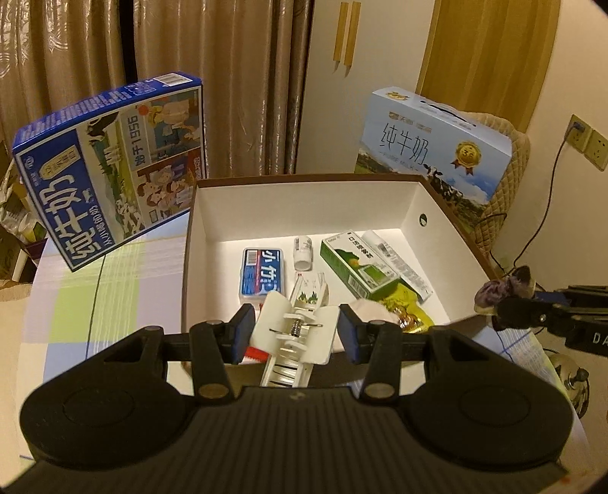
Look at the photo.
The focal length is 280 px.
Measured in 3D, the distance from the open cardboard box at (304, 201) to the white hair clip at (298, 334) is 29 cm.
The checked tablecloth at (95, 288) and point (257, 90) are 113 cm apart.
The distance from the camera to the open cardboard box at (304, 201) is 41 cm.
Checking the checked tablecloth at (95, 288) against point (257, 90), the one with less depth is the checked tablecloth at (95, 288).
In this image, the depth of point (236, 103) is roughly 125 cm.
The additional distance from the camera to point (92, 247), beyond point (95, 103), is 8 cm.
